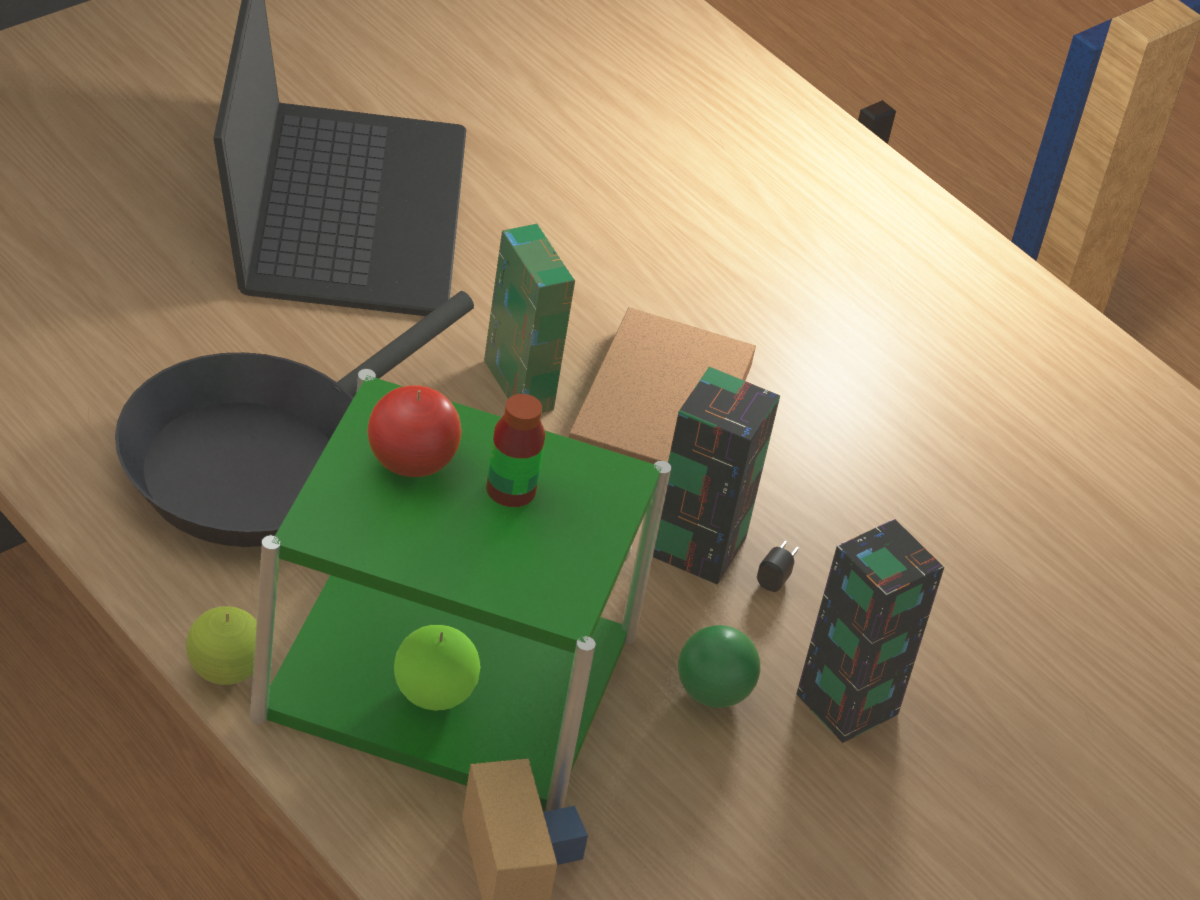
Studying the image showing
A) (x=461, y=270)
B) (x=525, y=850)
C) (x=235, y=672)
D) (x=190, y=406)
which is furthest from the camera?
(x=461, y=270)

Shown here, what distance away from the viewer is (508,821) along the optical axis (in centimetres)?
231.3

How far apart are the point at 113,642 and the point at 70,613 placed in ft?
0.241

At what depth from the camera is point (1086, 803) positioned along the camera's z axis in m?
2.507

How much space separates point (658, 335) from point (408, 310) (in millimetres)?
254

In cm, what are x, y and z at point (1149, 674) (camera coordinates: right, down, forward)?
(51.2, 20.9, 263.1)

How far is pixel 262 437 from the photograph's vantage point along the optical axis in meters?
2.696

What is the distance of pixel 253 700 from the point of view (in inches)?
95.66

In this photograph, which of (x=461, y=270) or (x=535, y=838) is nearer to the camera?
(x=535, y=838)

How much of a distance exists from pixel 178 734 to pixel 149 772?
0.228 ft

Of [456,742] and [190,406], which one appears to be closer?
[456,742]

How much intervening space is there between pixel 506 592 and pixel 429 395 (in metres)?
0.182

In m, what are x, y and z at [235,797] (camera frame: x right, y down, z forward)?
(-0.443, 0.422, 3.430)

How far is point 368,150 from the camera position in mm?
3018

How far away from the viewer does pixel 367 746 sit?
2.435m

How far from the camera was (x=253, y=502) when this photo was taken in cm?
263.3

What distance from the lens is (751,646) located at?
2502mm

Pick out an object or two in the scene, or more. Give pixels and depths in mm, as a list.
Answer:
- box (508, 832): 2305 mm
- ball (719, 666): 2480 mm
